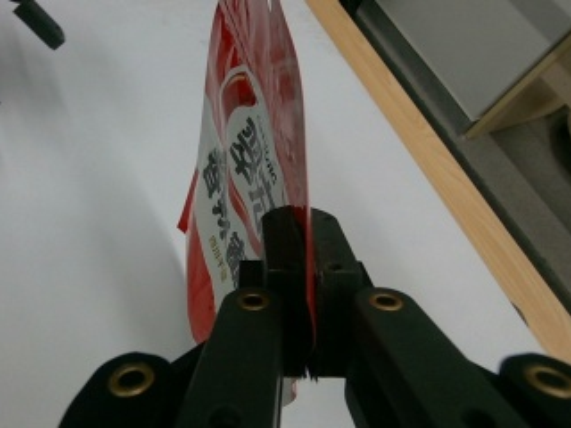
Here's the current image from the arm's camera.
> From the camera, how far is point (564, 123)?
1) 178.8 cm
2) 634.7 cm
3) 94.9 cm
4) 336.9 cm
1)
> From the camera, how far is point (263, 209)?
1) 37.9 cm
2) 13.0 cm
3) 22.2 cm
2)
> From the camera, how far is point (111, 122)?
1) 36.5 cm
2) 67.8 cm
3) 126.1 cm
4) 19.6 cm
1)
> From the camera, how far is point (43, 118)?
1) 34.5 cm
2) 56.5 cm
1)
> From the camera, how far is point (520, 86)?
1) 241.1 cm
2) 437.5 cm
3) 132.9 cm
3)
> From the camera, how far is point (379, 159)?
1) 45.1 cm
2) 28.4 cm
1)
